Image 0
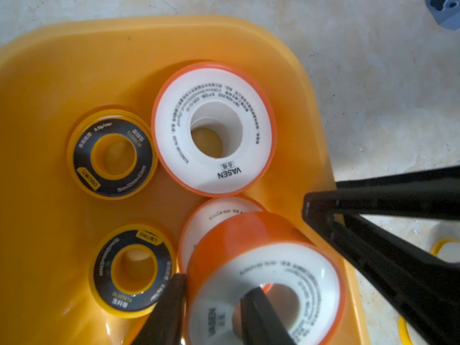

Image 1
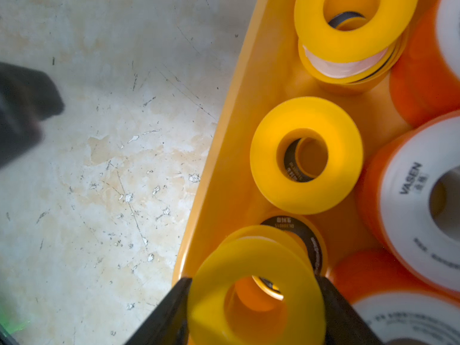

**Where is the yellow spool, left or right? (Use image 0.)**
left

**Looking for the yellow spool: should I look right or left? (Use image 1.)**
right

